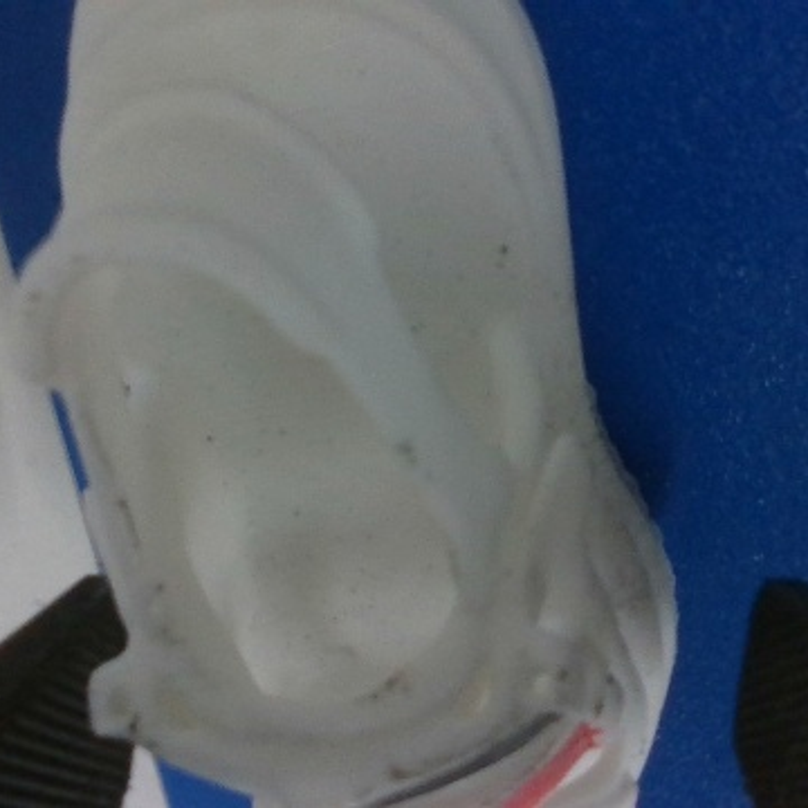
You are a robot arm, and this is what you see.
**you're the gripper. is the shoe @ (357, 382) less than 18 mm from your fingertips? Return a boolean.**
false

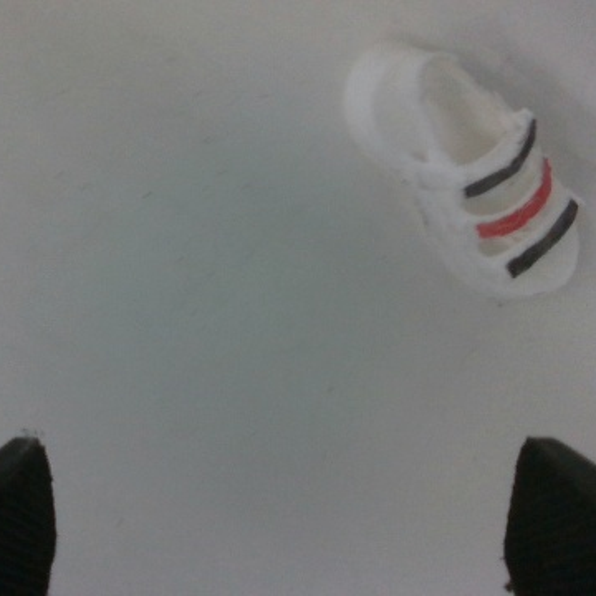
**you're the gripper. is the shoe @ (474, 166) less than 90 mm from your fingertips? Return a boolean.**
false

